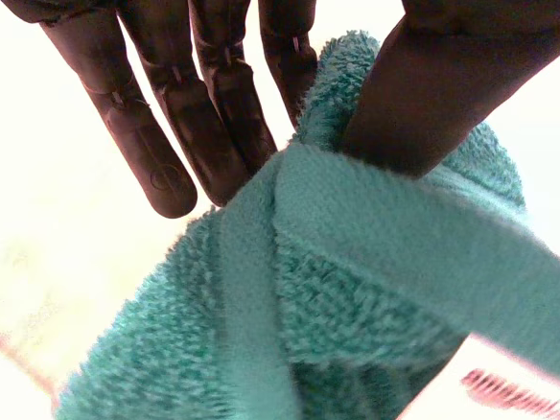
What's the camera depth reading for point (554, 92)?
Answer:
From where the picture was taken, point (554, 92) is about 63.5 cm away.
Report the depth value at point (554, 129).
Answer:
Measured from the camera, point (554, 129) is 53.3 cm away.
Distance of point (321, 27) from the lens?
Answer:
Looking through the camera, point (321, 27) is about 58.2 cm away.
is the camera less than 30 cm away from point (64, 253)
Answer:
no
